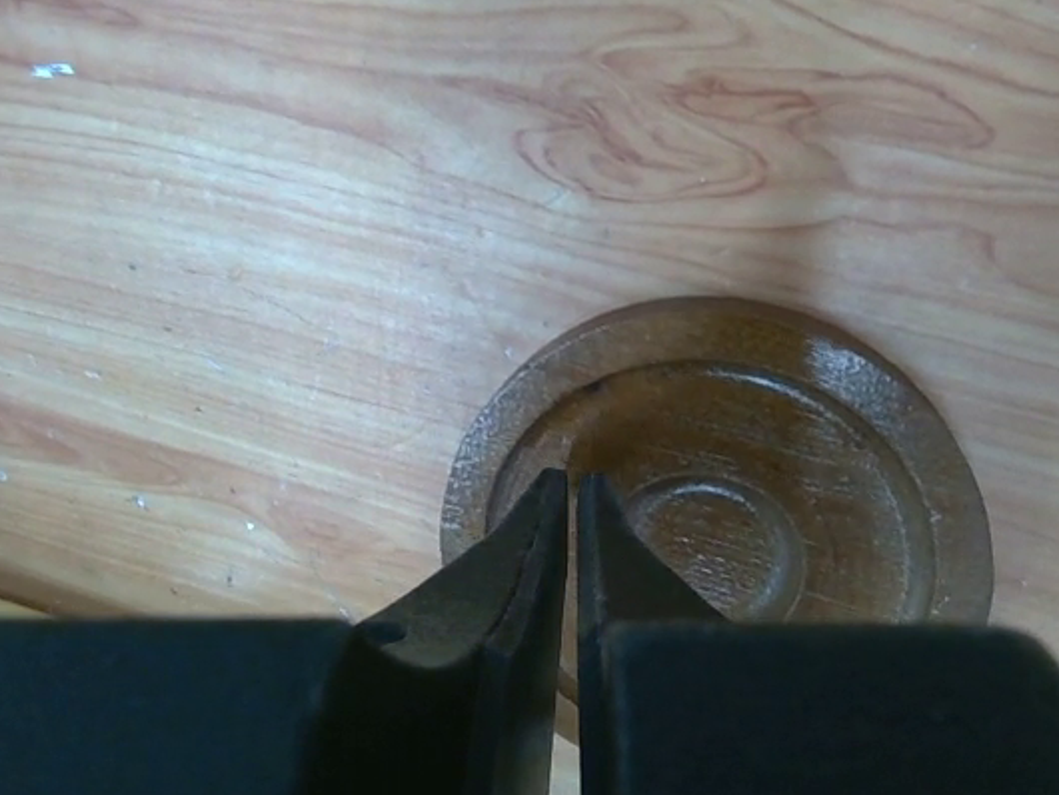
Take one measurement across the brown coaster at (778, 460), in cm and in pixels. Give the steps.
True size ≈ 10.0 cm
Opposite edges: (483, 407), (985, 508)
Apparent size = √((985 − 483)² + (508 − 407)²) = 512 px
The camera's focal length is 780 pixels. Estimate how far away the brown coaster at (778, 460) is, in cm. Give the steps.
Distance = focal length × true size ÷ apparent size = 780 × 10.0 ÷ 512 = 15.2 cm
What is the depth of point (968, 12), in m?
0.125
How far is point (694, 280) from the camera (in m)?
0.147
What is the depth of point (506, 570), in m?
0.094
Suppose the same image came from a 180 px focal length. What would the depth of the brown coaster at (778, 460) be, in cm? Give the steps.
Distance = focal length × true size ÷ apparent size = 180 × 10.0 ÷ 512 = 3.5 cm
